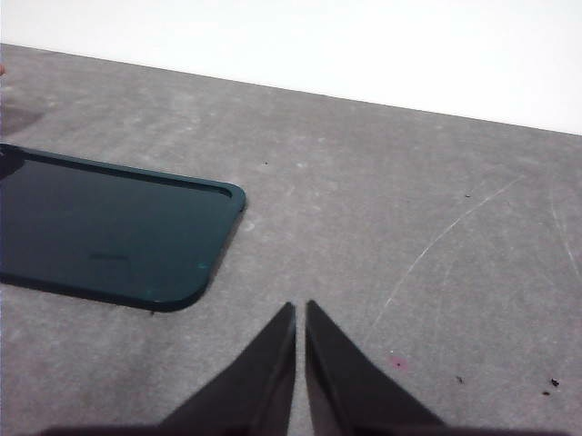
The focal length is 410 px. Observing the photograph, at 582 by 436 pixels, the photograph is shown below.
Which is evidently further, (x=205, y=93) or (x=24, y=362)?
(x=205, y=93)

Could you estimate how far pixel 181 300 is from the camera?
0.888 feet

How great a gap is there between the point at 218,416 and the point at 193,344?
19.3 centimetres

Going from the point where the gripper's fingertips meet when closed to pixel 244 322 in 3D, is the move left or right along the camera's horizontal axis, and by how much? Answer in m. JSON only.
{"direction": "left", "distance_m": 0.036}

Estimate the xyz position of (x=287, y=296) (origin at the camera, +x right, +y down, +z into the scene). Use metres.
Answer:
(-0.007, 0.057, 0.293)

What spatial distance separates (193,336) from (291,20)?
52.7 cm

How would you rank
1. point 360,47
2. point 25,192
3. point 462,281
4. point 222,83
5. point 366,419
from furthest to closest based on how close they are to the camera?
point 222,83, point 360,47, point 25,192, point 462,281, point 366,419

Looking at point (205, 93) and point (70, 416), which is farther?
point (205, 93)

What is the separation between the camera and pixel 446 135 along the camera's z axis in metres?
0.605

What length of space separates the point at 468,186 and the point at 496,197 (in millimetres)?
32

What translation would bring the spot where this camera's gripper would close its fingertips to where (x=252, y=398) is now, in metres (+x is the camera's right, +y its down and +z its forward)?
(-0.009, 0.003, -0.049)

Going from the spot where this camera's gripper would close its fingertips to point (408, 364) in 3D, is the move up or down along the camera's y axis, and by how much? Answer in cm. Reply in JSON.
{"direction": "down", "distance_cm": 6.3}

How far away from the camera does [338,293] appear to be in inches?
11.88

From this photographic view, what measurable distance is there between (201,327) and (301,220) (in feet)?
0.483

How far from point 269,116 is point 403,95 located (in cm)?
22.8

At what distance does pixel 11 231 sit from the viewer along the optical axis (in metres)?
0.310

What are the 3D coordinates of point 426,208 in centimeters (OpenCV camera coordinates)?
(13.0, -0.9, 41.9)

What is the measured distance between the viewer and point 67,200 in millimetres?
352

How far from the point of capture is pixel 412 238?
0.372 meters

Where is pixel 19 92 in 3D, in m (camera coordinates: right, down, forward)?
(-0.368, -0.165, 0.543)

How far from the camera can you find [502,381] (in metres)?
0.254

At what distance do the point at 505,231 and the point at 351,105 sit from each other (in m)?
0.347

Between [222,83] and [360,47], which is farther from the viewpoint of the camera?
[222,83]

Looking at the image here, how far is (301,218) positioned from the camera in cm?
37.8

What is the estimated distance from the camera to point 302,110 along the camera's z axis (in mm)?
621

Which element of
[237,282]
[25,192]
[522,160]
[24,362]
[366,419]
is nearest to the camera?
[366,419]

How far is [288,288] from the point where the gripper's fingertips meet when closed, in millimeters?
179
